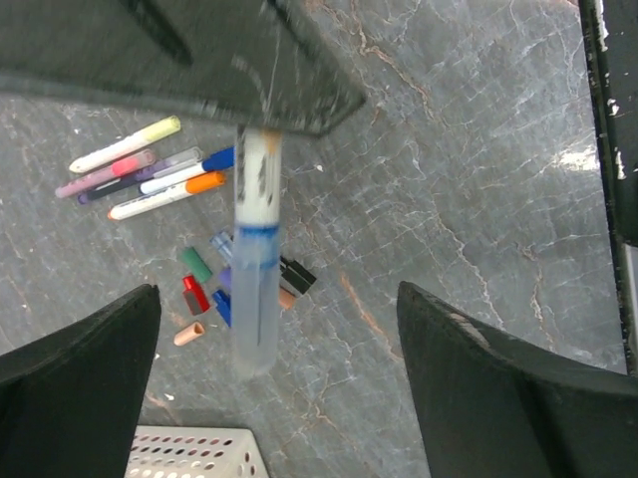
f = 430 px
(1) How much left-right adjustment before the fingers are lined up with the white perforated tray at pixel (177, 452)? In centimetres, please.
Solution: left 9.5
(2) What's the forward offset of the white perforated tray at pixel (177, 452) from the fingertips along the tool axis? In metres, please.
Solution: 0.020
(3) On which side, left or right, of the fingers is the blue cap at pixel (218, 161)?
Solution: left
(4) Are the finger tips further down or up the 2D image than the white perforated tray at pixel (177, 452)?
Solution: up
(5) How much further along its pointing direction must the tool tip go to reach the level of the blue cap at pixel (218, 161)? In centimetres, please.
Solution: 17.0
